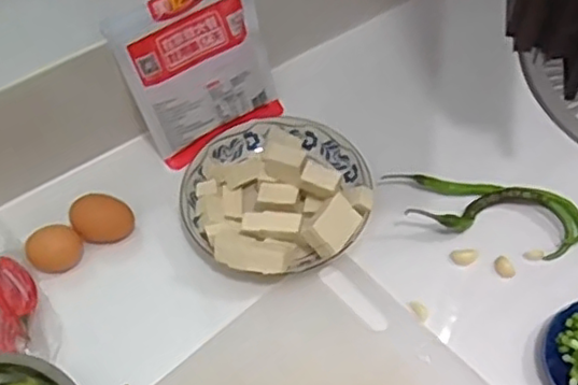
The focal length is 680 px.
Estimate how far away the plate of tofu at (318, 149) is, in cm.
64.3
